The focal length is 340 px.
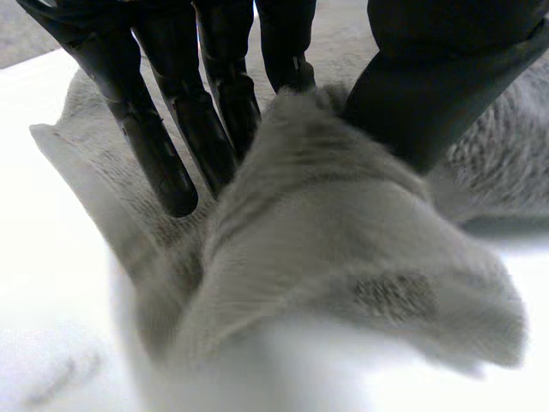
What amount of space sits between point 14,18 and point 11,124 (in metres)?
0.283

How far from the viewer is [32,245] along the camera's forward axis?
17.5 centimetres

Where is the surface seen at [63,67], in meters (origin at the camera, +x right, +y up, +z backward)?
(-0.283, 0.189, -0.445)

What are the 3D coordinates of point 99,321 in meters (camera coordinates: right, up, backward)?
(-0.070, -0.045, -0.133)

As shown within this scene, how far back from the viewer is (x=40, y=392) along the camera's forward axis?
116 millimetres

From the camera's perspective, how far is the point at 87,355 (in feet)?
0.406

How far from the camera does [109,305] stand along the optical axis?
0.137m

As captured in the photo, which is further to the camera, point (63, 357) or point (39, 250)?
point (39, 250)

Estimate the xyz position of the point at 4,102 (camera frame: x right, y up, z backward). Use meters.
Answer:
(-0.307, 0.121, -0.379)

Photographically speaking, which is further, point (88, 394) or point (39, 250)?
point (39, 250)

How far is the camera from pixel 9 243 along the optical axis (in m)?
0.180

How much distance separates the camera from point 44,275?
0.158 metres

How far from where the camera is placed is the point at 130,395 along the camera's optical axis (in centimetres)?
11.2

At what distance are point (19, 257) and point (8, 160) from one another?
135mm

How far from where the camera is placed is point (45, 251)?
0.170 m

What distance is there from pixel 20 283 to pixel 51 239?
2.6 cm

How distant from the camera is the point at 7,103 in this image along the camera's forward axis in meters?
0.375

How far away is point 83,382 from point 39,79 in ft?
1.468
